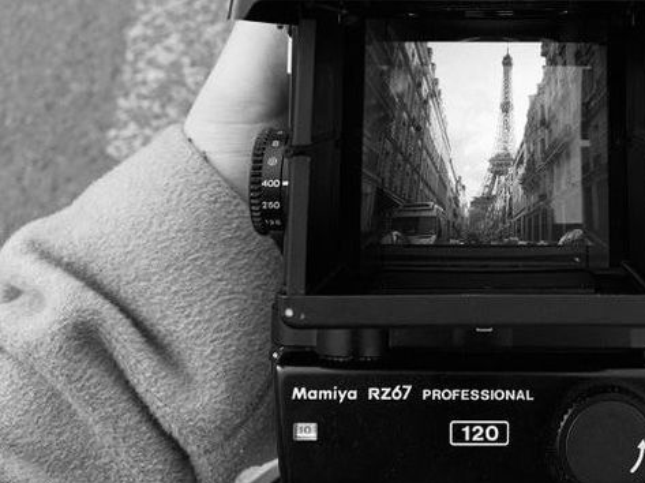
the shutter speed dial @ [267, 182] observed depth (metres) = 0.44
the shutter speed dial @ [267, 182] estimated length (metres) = 0.03
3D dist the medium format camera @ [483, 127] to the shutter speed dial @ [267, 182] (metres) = 0.06
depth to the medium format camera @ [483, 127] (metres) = 0.44
